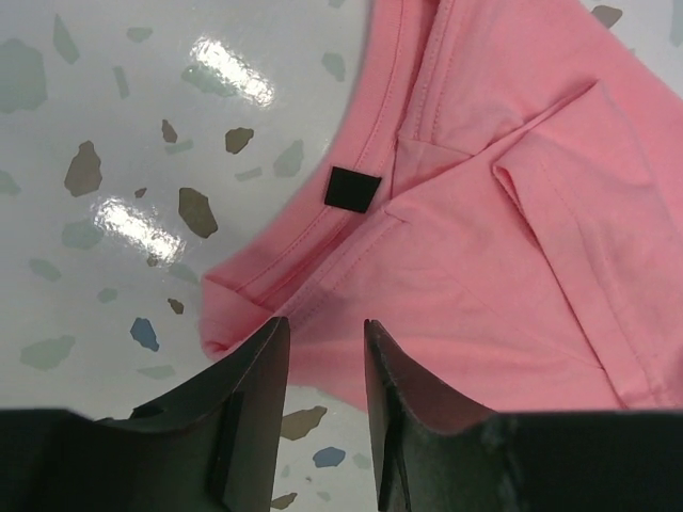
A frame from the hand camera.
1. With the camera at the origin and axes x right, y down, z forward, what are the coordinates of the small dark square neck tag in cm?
[0.2, -2.9, 17.1]
